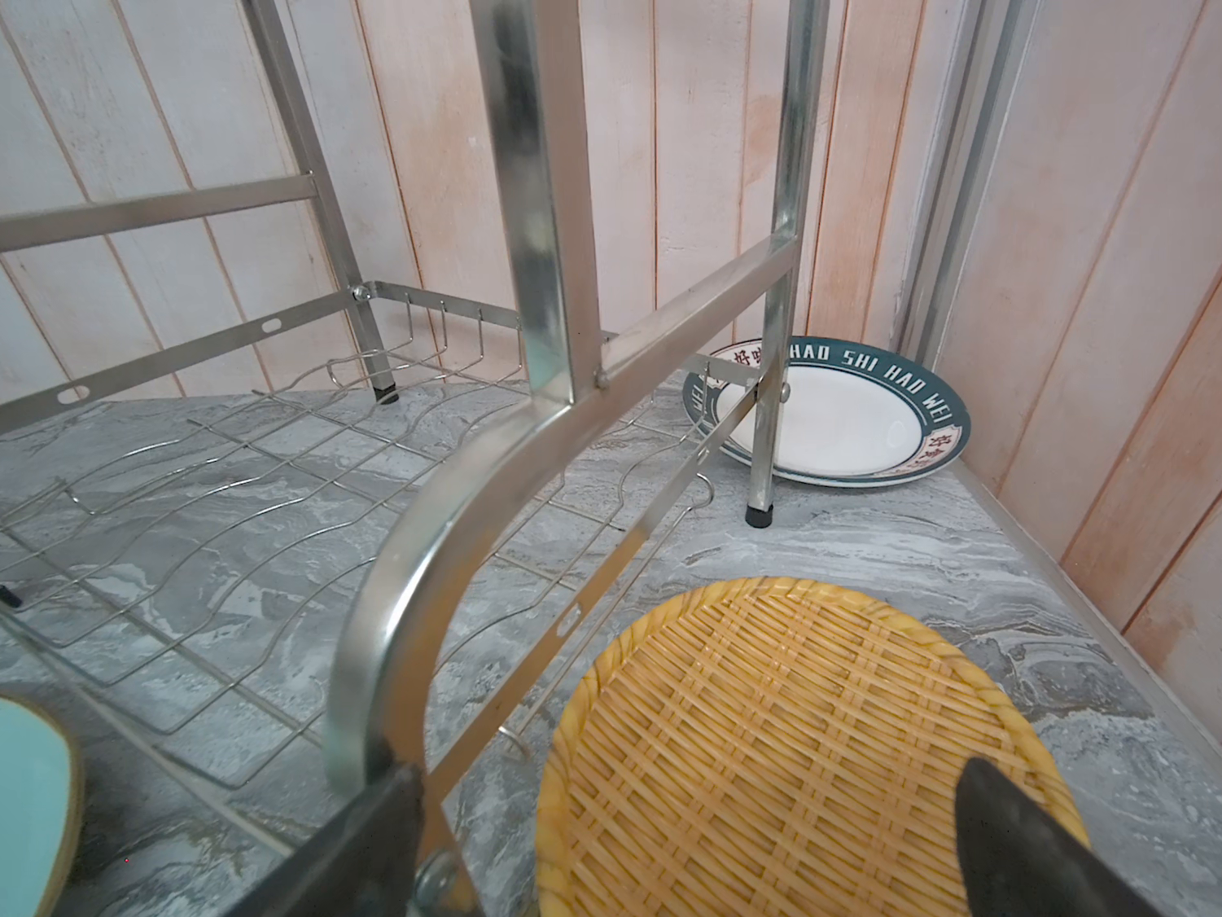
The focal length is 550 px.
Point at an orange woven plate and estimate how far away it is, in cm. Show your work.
Position in the image: (770, 730)
Endpoints: (544, 777), (1059, 777)
Apparent size = 1059 - 544 = 515 px
Real size: about 18.4 cm
Depth = focal length * real size / apparent size = 550 * 18.4 / 515 = 19.7 cm
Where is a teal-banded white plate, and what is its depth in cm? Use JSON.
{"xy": [873, 419], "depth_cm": 41.6}
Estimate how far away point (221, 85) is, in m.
0.372
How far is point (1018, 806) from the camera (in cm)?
8.2
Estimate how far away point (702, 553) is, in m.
0.311
